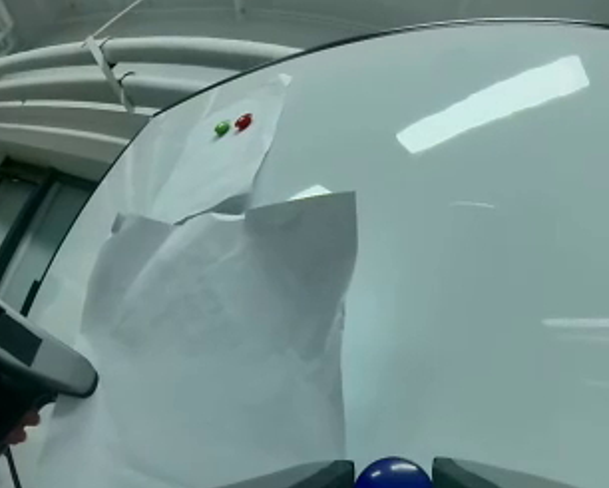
Of the pair pixel <488, 425> and pixel <295, 100>, the one farther out is pixel <295, 100>.
Looking through the camera, pixel <158, 345> is about 20.0 cm away.
In camera coordinates, pixel <598, 355> has a depth of 9.6 cm.
In camera coordinates, pixel <273, 134> has a depth of 39.8 cm.
When pixel <594, 331> and pixel <412, 194> are compared by distance to the camera, the closer is pixel <594, 331>.
The real-world distance between pixel <488, 425> and pixel <273, 134> is approximately 38.8 cm.
